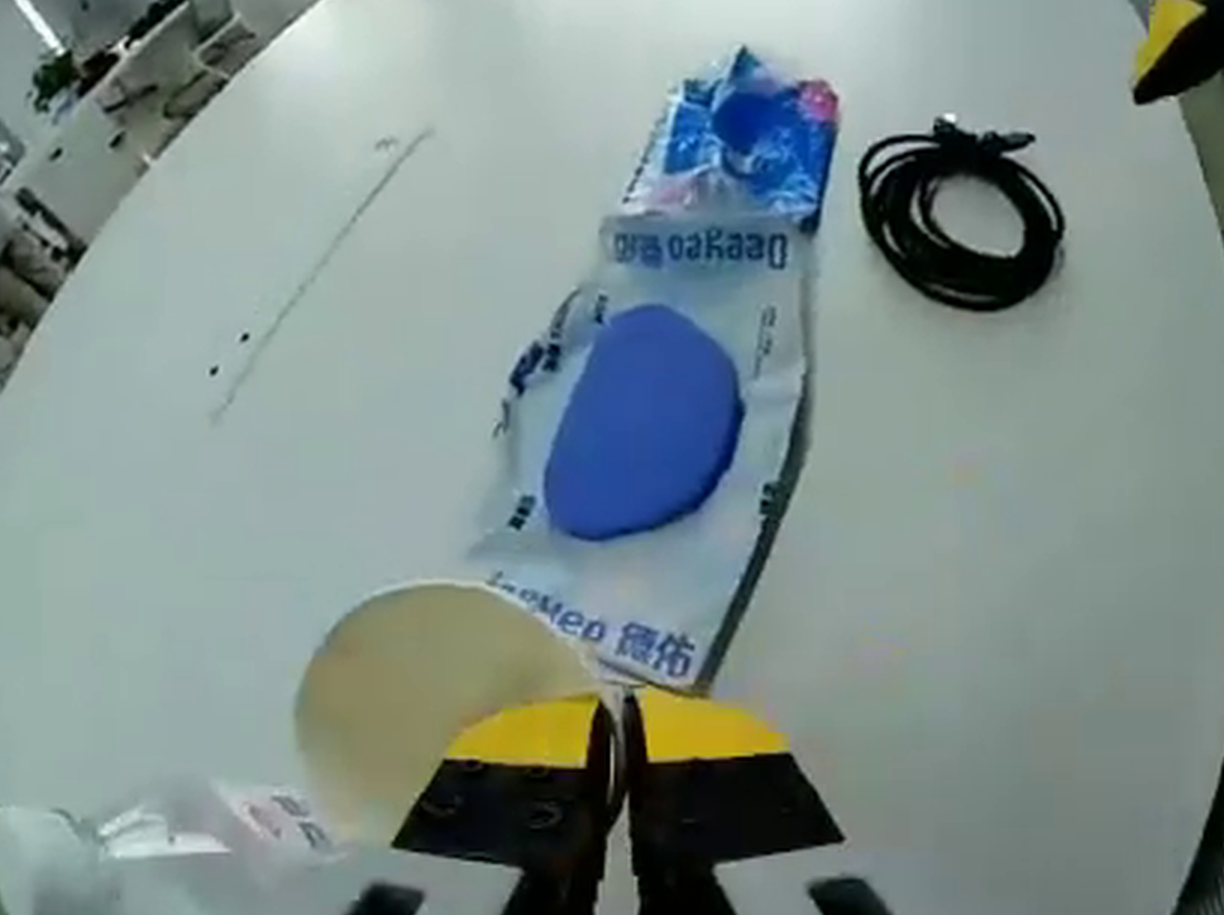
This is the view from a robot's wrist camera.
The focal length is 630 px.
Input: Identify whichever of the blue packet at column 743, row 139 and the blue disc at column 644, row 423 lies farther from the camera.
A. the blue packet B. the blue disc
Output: A
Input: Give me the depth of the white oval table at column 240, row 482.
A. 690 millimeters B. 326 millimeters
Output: B
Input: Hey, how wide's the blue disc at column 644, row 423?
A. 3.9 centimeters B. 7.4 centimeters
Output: B
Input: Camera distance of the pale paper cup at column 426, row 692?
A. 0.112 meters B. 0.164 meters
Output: A
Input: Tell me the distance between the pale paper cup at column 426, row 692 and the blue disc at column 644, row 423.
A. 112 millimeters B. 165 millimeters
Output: B
